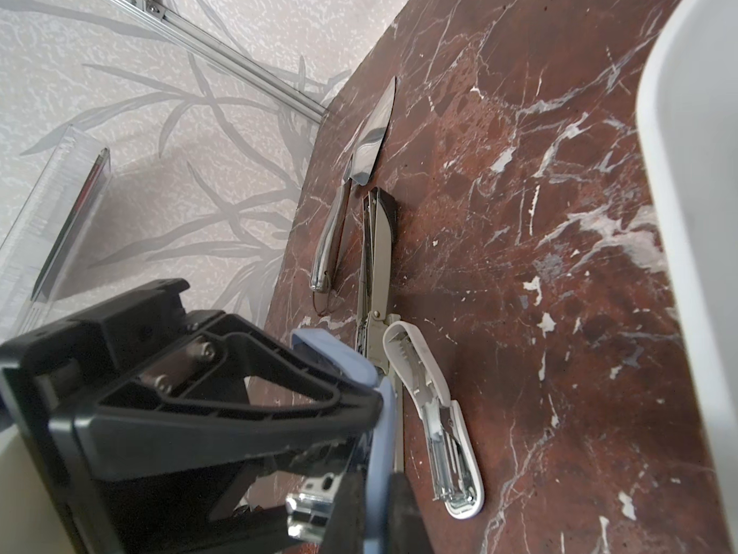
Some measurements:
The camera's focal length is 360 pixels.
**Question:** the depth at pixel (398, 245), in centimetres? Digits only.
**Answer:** 35.6

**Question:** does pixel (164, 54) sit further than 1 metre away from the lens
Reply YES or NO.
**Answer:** NO

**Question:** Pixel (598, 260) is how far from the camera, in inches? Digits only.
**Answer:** 7.2

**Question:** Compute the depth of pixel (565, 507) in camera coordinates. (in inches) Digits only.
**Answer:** 6.3

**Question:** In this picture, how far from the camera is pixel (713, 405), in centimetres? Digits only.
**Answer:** 8.0

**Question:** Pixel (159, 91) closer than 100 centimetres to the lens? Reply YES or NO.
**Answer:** YES

